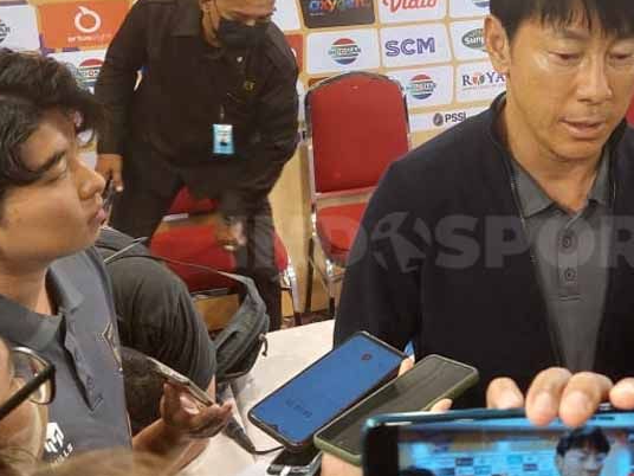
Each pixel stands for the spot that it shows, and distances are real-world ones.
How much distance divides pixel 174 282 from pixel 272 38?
1.71 meters

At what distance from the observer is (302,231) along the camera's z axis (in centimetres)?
405

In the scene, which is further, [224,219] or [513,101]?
[224,219]

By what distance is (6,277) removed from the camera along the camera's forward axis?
1.45m

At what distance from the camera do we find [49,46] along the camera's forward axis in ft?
11.9

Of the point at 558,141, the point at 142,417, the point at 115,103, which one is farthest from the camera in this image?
the point at 115,103

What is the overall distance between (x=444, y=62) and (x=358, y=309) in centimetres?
273

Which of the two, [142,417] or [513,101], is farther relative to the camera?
[142,417]

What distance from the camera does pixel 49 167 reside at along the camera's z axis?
4.70 ft

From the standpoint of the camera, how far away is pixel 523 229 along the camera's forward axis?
132 centimetres

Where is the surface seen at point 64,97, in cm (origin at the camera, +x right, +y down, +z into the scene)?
(-38, -22, 149)

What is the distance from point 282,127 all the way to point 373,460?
2787 mm

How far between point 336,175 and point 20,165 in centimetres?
237

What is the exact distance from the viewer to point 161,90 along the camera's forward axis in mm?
3373

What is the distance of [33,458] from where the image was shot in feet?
3.05

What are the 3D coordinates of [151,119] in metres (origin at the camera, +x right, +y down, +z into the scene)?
(-0.59, -0.43, 3.43)

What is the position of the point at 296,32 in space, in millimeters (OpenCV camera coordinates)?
(-76, -842, 3769)

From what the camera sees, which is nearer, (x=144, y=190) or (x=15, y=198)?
(x=15, y=198)

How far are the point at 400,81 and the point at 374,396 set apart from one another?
10.4ft

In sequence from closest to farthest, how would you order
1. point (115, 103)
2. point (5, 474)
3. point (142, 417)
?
1. point (5, 474)
2. point (142, 417)
3. point (115, 103)

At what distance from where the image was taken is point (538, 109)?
1285 millimetres

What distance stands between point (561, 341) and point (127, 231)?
8.03 feet

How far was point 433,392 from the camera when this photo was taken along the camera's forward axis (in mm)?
886
